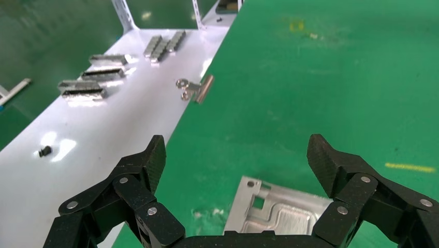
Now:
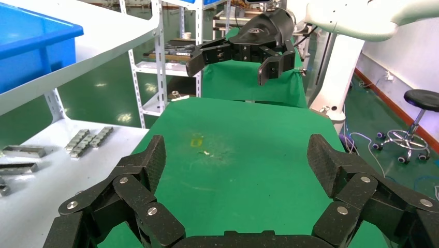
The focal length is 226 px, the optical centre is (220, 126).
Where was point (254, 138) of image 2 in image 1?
[376, 15]
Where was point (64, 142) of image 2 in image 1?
[141, 49]
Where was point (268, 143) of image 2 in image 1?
[398, 19]
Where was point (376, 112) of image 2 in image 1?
out of view
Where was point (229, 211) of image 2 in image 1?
[365, 93]
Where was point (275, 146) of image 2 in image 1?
[410, 21]
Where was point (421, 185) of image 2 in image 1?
out of view
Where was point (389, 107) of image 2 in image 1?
out of view
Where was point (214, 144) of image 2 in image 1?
[321, 26]
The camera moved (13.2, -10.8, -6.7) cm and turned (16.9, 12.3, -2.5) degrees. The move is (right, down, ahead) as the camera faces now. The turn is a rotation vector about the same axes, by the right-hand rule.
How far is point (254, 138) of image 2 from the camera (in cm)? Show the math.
Match in image 1: (376, 15)
Lens distortion: small
With the camera's turn undone = (376, 15) rotated by (-16.9, -12.3, 2.5) degrees = (306, 101)
Parallax in x = 306 - 254 = 52 px
Pixels from centre = 306 - 220 = 86 px
Depth = (focal length * move right - pixels from centre * move ahead) / parallax = (226 * 13.2 - 86 * (-6.7)) / 52 = (2983.2 - (-576.2)) / 52 = 3559.4 / 52 = 68.5 cm
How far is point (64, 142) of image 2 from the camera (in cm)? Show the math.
Match in image 1: (141, 49)
Lens distortion: small
With the camera's turn undone = (141, 49) rotated by (-16.9, -12.3, 2.5) degrees = (90, 110)
Parallax in y = 110 - 142 = -32 px
Pixels from centre = 110 - 126 = -16 px
Depth = (focal length * move down - pixels from centre * move ahead) / parallax = (226 * (-10.8) - (-16) * (-6.7)) / (-32) = (-2440.8 - 107.2) / (-32) = -2548 / (-32) = 79.6 cm
